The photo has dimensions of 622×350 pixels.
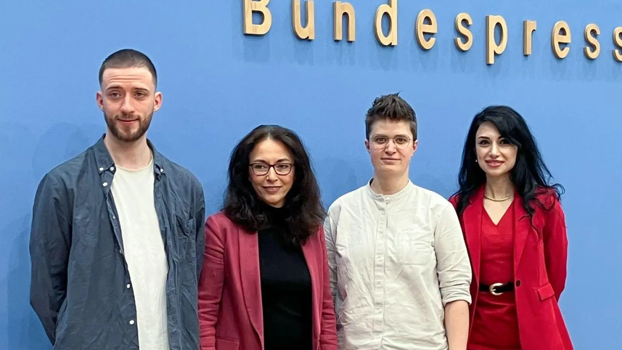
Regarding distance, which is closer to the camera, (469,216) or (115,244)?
(115,244)

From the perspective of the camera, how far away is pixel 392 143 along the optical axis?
1.98 m

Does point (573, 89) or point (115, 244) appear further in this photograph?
point (573, 89)

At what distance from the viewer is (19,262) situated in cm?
191

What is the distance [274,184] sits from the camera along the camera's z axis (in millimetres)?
1900

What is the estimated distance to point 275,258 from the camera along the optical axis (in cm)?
190

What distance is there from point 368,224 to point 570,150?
4.10ft

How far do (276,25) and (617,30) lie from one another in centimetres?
161

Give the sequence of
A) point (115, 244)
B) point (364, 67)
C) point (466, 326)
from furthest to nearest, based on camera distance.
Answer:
1. point (364, 67)
2. point (466, 326)
3. point (115, 244)

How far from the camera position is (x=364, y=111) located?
2391mm

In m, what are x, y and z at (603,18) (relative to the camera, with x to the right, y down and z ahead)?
(1.29, -0.69, 2.84)

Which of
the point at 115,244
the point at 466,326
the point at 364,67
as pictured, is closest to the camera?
the point at 115,244

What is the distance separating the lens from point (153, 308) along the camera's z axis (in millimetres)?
1699

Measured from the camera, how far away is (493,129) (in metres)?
2.23

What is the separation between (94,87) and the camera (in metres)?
1.97

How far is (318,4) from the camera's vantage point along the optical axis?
7.54ft

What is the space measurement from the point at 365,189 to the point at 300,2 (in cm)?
70

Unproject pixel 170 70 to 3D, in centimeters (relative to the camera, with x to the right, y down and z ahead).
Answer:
(-45, -33, 206)

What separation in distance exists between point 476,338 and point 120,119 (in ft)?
4.52

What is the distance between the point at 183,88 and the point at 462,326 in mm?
1160

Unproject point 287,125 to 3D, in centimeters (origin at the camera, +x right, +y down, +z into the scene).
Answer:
(-8, -17, 226)

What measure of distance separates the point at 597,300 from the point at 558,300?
0.46 m
